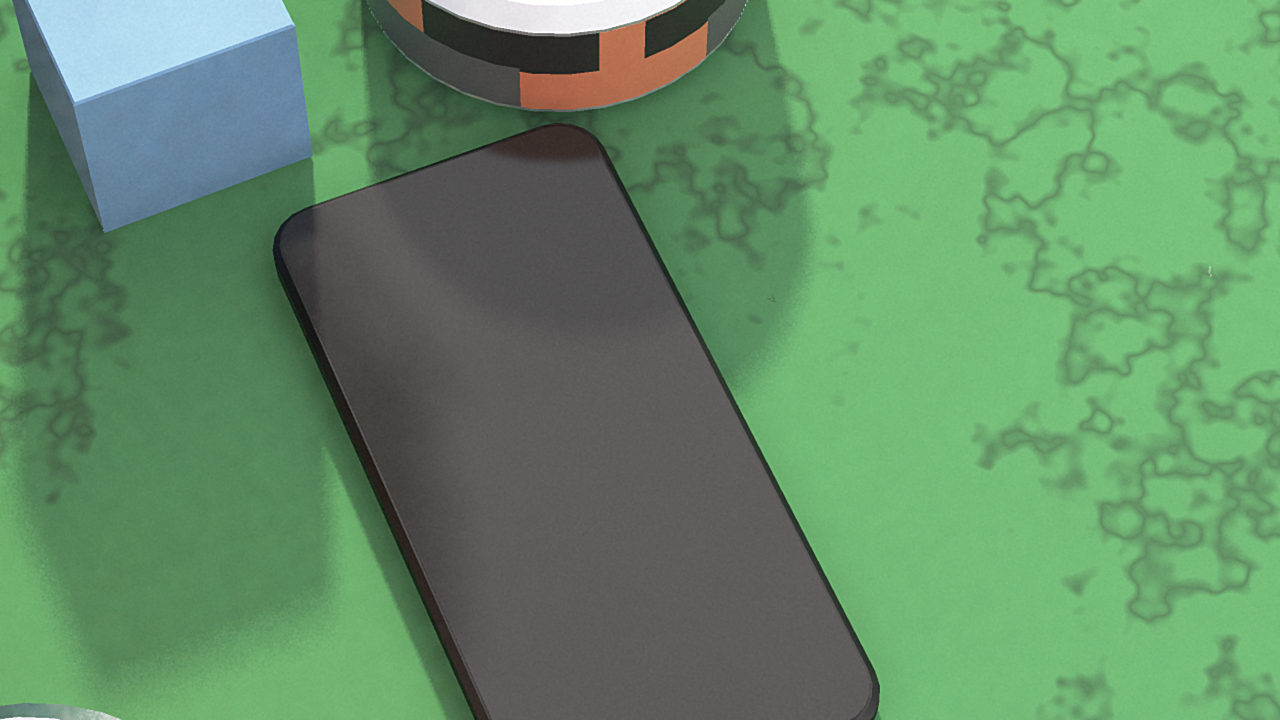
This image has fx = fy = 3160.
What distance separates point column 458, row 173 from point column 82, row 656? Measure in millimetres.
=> 124 mm
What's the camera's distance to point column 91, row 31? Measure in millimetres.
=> 607 mm
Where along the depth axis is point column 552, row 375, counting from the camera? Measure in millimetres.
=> 612 mm
